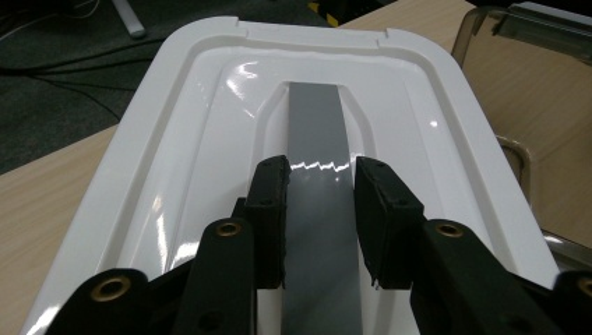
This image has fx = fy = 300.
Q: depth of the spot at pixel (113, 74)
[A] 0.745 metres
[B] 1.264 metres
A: [B]
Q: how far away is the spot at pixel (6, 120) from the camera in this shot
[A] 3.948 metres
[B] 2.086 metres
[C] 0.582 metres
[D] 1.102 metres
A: [D]
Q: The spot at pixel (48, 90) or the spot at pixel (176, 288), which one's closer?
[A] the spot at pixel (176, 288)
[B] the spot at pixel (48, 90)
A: [A]
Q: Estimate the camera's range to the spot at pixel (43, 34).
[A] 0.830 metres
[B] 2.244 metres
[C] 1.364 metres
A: [C]
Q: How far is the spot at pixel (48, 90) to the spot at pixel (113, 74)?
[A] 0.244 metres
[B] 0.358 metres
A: [A]
